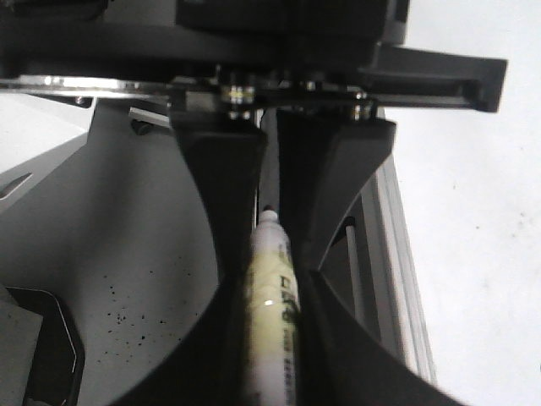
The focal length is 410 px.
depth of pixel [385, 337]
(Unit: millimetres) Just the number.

348

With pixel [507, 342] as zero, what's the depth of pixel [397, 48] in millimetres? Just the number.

-167

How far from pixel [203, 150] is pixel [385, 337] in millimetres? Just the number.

297

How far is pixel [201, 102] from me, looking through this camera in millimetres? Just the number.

103

